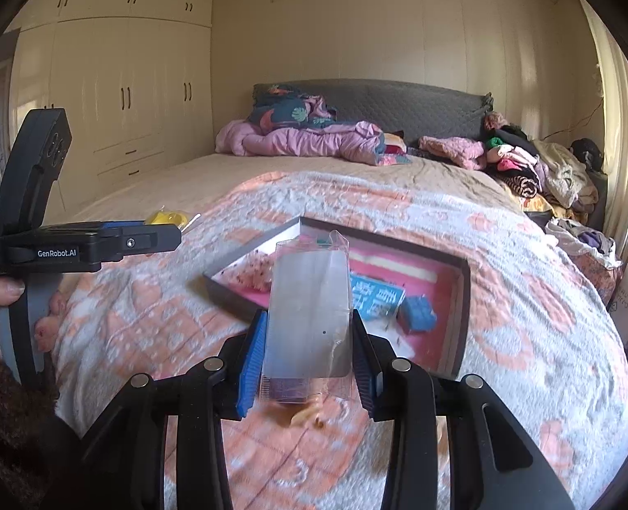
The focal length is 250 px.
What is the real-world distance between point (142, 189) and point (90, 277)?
748mm

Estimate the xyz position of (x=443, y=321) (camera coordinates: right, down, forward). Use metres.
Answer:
(0.158, 0.080, 0.270)

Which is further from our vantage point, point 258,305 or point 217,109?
point 217,109

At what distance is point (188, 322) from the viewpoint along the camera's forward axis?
26.4 cm

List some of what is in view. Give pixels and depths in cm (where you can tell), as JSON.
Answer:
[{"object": "clear plastic sleeve", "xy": [309, 308]}, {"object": "blue printed card", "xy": [374, 298], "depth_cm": 30.6}, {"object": "small blue cube", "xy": [417, 313], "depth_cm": 25.1}, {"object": "open shallow box", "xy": [466, 313], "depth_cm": 23.3}]

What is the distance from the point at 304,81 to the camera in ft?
6.41

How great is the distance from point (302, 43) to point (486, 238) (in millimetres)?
2439

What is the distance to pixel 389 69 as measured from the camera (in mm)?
1682

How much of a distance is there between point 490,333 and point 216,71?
325.0 centimetres

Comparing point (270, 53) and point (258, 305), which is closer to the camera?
point (258, 305)

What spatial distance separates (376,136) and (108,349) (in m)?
1.32

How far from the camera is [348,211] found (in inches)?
22.87

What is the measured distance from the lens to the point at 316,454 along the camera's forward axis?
152mm

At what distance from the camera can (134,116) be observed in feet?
5.26

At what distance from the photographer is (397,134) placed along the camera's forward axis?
175.1 centimetres

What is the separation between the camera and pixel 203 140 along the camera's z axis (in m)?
2.54

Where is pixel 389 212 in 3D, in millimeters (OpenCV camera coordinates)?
(182, -103, 588)

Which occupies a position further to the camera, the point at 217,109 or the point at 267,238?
the point at 217,109
